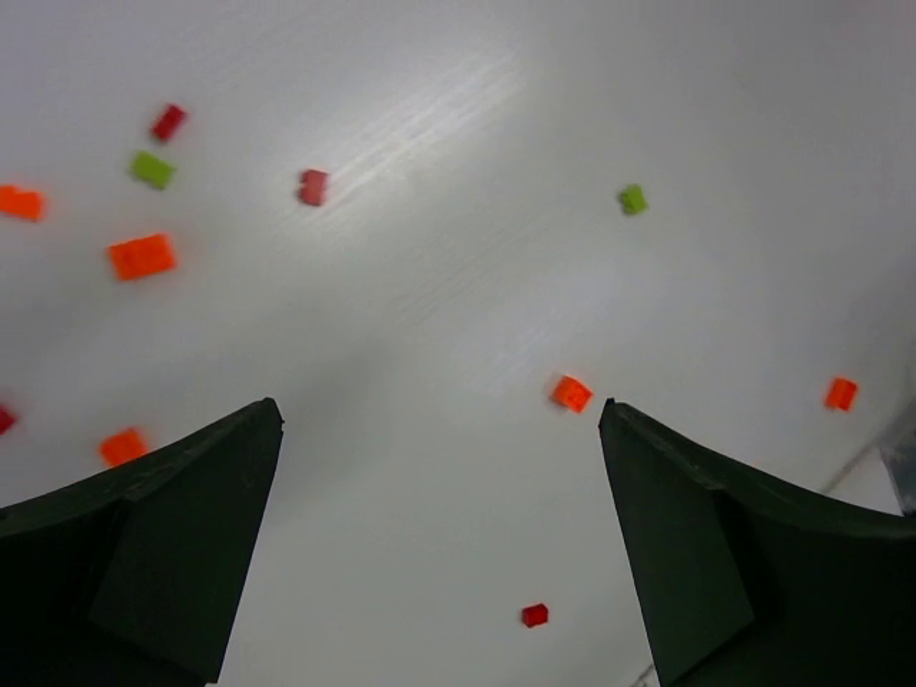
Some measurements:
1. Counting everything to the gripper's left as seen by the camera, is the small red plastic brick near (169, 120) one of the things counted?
Yes
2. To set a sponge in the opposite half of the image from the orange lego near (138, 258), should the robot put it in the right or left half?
Right
